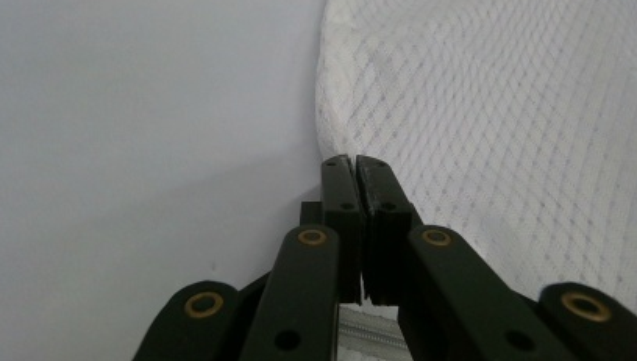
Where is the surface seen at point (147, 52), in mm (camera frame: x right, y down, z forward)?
(-68, -51, 135)

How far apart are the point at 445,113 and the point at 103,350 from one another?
0.190 m

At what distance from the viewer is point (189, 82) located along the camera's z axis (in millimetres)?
138

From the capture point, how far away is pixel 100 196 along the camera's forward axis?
118 millimetres

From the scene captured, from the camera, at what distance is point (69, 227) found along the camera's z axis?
0.369ft

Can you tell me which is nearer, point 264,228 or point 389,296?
point 389,296

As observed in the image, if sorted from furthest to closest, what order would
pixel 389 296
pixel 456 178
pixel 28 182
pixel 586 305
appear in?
pixel 456 178 → pixel 28 182 → pixel 389 296 → pixel 586 305

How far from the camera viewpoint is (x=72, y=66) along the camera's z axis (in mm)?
125

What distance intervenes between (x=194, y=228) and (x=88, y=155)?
0.148ft

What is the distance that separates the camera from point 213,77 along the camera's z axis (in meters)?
0.142

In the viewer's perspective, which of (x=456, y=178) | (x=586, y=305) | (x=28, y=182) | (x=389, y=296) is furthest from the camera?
(x=456, y=178)

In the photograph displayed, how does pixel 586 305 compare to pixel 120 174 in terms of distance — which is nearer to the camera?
pixel 586 305

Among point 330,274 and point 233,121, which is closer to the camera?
point 330,274

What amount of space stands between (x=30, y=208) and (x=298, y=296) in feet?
0.343

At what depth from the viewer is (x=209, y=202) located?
13.0cm

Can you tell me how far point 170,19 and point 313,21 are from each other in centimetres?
6.5

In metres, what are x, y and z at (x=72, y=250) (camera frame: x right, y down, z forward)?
(-0.081, 0.023, 0.111)

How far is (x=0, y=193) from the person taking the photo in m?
0.109

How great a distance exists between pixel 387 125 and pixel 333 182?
0.088 meters

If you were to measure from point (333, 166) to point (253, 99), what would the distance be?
0.054m

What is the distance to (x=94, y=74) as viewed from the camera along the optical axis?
0.415 ft

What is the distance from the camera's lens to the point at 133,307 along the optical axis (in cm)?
11.3

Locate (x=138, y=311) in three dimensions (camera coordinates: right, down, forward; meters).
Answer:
(-0.060, 0.044, 0.113)
